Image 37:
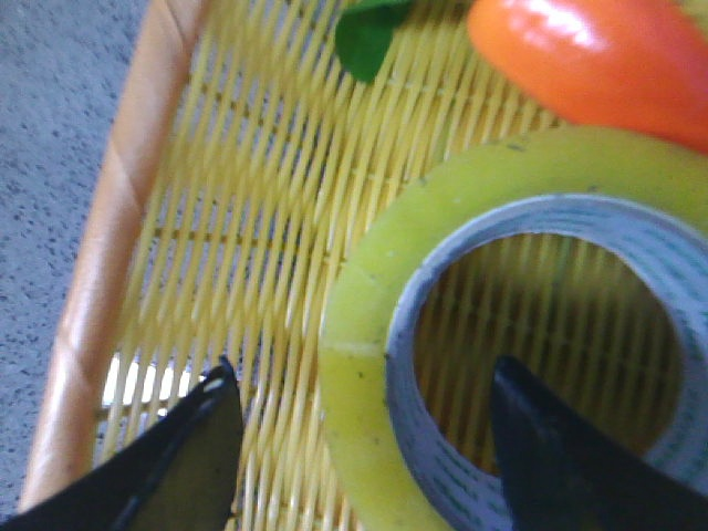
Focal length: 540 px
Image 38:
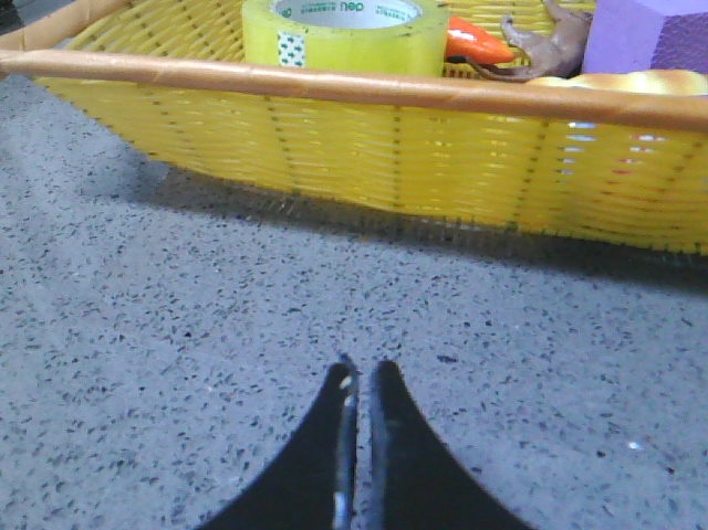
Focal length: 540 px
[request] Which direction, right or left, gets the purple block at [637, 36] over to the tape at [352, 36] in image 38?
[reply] Left
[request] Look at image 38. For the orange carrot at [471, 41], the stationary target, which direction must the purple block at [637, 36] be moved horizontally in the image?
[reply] Left
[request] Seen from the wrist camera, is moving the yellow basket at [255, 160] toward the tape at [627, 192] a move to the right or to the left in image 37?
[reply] Right
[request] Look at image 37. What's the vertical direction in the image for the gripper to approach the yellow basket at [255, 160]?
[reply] Up
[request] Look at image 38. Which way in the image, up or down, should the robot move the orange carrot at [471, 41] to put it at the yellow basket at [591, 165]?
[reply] Down
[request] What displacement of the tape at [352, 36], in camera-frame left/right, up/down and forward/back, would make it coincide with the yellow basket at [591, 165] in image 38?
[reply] Right: 7.7cm, then down: 7.2cm, then back: 7.7cm
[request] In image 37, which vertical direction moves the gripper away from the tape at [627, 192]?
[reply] Down
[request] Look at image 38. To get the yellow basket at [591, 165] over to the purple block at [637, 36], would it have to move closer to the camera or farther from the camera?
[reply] Farther
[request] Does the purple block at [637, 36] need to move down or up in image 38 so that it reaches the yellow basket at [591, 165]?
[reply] Down
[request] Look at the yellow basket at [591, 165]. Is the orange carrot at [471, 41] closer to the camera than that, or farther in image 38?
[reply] Farther
